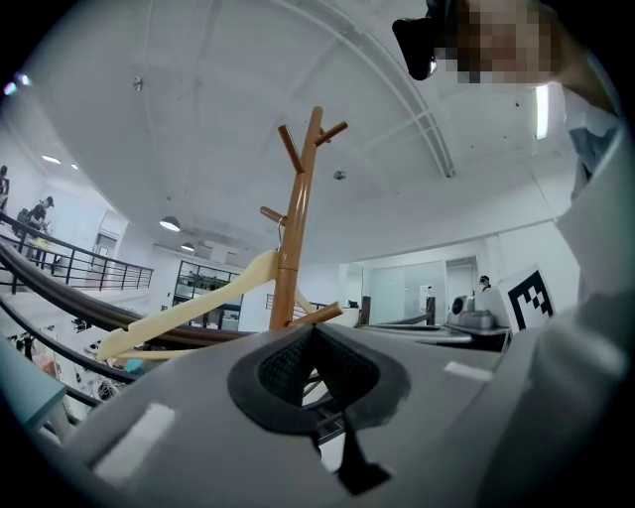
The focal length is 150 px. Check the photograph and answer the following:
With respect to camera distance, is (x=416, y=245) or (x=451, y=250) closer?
(x=416, y=245)

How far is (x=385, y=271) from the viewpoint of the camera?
174.87 inches

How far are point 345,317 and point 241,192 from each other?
3.74 meters

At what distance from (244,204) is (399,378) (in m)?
4.54

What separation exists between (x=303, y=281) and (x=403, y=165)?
460.4 cm

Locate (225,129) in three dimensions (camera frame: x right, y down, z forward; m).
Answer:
(-1.501, -2.062, 1.883)

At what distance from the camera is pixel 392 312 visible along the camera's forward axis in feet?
12.92

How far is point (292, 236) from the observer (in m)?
0.23

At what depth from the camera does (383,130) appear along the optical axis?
179.4 cm

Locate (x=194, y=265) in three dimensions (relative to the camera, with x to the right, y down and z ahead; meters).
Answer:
(-5.053, 0.580, 5.328)

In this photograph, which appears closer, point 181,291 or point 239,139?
point 239,139

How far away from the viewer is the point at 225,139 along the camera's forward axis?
6.781 feet

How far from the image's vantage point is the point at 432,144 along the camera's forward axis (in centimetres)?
168.9

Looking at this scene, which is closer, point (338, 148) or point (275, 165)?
point (338, 148)

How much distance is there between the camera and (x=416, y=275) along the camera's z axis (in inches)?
145.88

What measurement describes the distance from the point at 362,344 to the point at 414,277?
463.7 cm

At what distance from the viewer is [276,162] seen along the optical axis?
2637 millimetres

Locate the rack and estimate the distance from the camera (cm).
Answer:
(295,228), 23.9 cm
